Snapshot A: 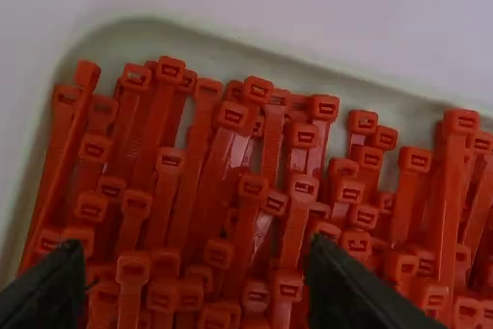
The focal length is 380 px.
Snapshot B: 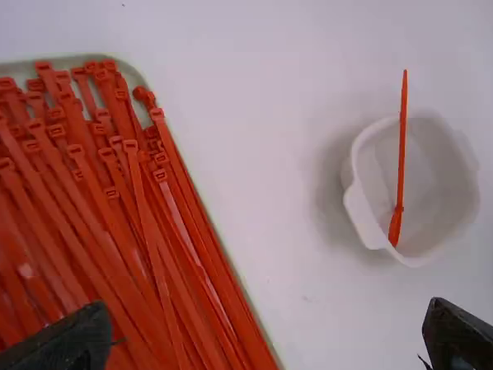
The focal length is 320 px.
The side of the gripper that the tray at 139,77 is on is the left.
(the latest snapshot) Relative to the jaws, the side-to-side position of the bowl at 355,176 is 3 inches right.
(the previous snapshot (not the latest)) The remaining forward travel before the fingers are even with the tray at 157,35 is 2 inches.
